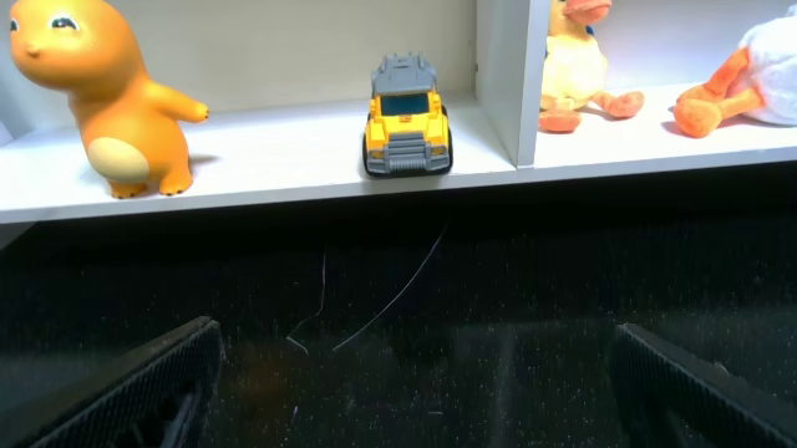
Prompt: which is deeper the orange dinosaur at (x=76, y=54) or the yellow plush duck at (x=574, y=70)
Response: the yellow plush duck

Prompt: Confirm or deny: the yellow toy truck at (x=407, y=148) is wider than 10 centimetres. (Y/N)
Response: N

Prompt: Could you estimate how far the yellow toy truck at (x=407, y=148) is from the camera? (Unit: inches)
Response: 11.1 inches

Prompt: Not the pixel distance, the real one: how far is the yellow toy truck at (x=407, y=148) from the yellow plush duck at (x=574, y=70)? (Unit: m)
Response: 0.176 metres

